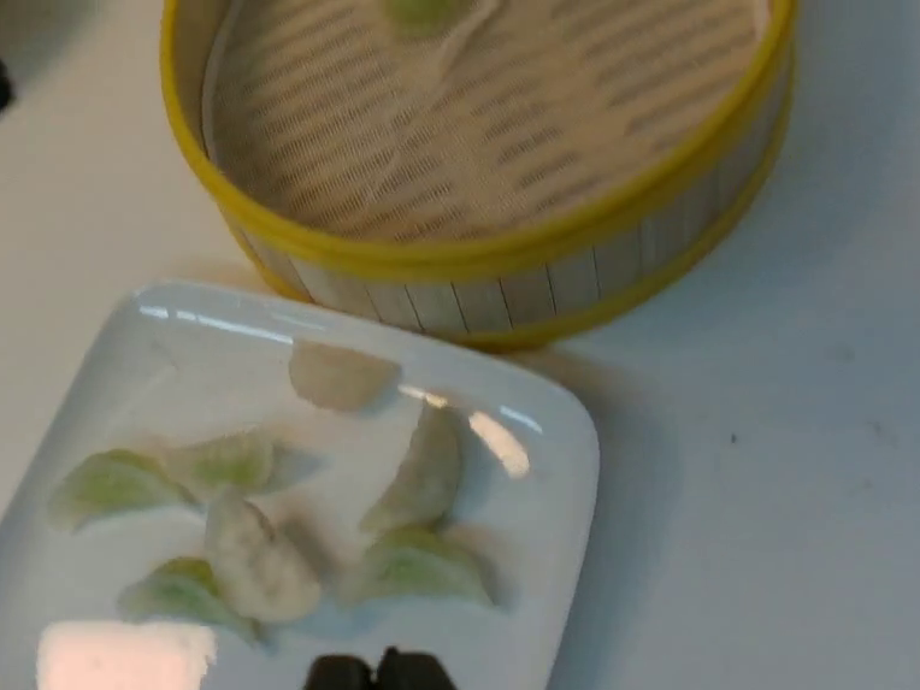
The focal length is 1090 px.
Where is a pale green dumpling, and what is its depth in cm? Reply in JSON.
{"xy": [119, 483], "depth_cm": 46.1}
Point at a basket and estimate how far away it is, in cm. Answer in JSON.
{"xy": [505, 290], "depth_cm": 40.4}
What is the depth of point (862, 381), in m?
0.40
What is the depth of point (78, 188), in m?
0.56
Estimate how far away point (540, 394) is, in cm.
40.9
